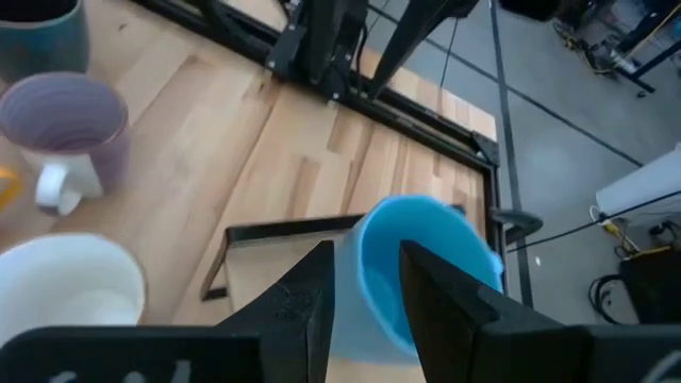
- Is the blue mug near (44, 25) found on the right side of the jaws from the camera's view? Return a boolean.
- false
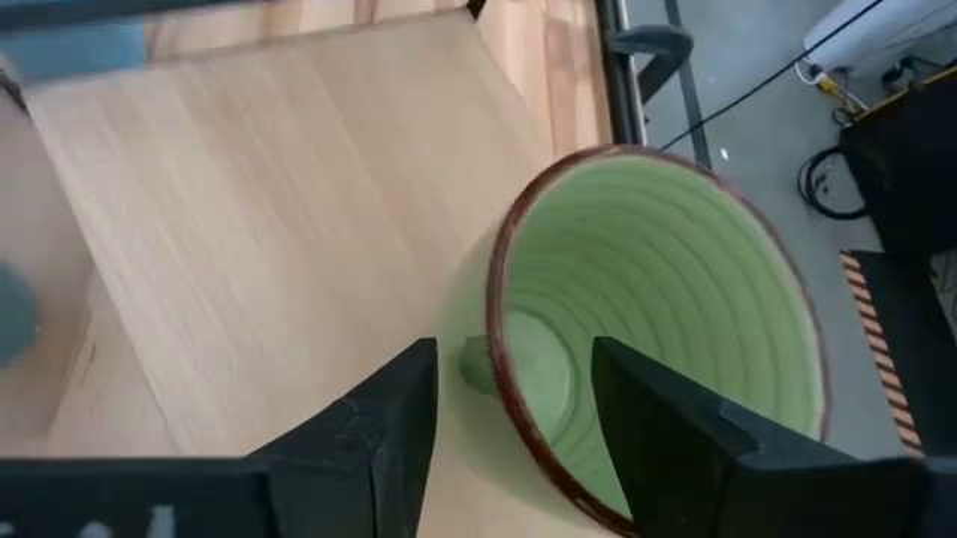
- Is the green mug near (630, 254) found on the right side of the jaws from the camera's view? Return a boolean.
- true
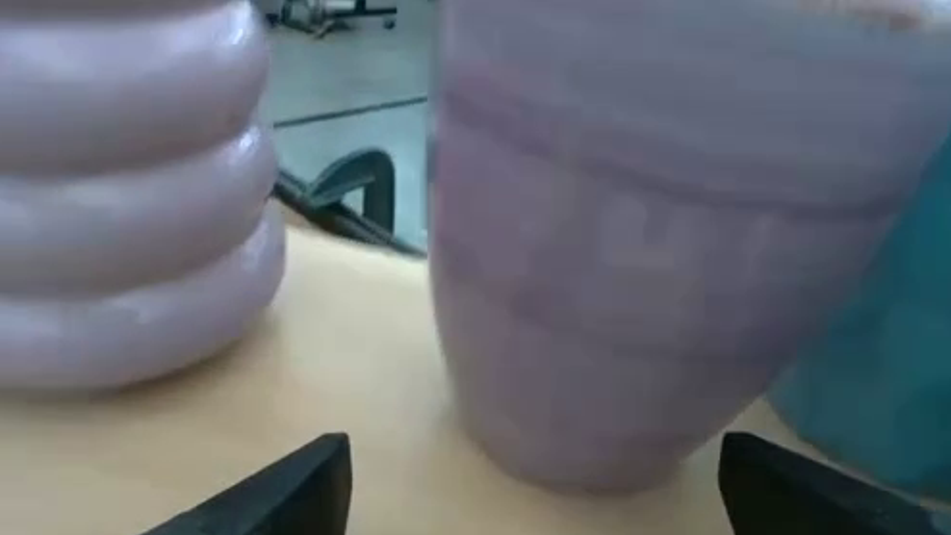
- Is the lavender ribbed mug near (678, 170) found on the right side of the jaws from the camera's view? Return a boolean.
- true
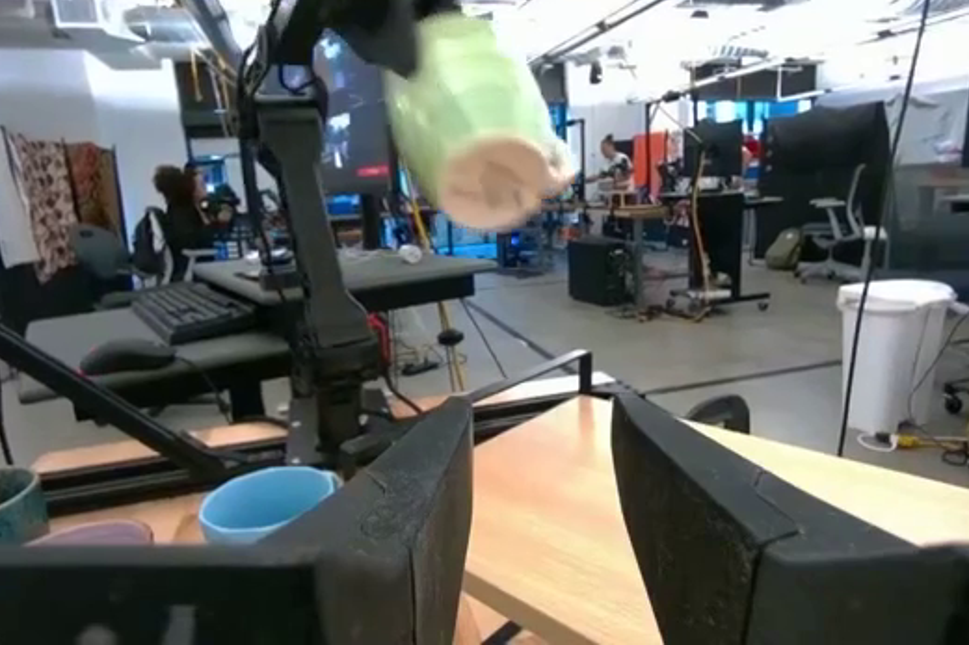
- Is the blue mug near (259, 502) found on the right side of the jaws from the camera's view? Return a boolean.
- false
